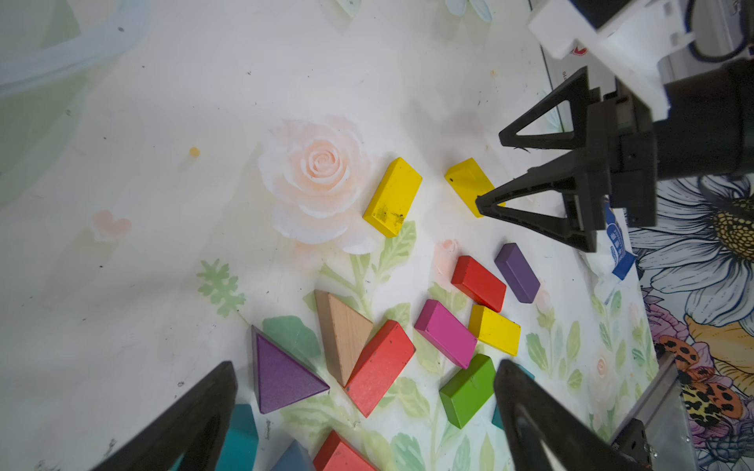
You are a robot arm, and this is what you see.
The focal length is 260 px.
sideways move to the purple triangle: 50 mm left
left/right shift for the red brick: 8 mm right
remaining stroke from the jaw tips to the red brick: 71 mm
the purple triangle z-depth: 153 mm
